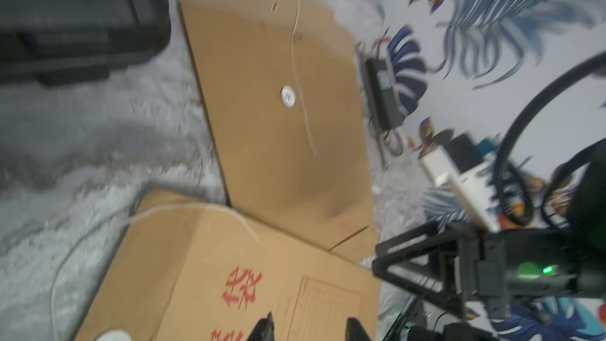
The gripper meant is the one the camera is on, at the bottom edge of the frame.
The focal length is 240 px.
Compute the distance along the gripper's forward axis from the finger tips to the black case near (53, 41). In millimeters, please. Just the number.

76

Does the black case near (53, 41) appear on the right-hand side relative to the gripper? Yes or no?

no

